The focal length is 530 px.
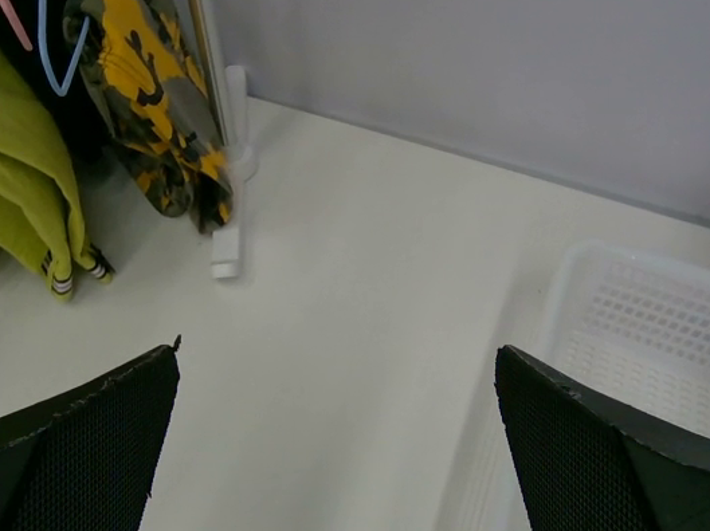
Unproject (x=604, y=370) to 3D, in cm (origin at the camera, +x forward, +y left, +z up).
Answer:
(51.4, -24.5, -10.4)

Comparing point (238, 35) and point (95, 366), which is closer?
point (95, 366)

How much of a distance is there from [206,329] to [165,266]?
0.096 meters

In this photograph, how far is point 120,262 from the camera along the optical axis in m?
0.570

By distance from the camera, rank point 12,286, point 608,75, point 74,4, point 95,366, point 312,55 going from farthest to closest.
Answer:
point 312,55 > point 608,75 > point 12,286 > point 95,366 > point 74,4

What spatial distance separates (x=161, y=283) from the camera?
0.556m

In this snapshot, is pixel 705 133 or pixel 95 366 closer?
pixel 95 366

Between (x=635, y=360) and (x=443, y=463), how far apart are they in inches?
8.94

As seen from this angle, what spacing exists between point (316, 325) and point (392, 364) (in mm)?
87

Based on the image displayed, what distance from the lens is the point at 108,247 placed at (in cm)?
58.2

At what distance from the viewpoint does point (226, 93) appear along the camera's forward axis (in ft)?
1.883

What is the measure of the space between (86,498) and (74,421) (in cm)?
1.5

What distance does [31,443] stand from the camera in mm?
79

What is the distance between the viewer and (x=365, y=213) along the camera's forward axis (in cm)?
63.0

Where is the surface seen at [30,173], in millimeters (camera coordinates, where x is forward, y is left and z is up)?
(451, 282, 80)

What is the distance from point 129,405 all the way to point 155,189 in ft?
1.762

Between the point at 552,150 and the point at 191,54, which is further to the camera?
the point at 552,150

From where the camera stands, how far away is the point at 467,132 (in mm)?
705

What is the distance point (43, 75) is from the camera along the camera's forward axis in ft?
1.713

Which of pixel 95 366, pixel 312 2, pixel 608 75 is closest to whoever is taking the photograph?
pixel 95 366

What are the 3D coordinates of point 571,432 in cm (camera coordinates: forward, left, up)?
(10.0, -4.2, -3.2)

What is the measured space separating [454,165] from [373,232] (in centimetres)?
16.1

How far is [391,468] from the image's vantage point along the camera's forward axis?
0.452 m
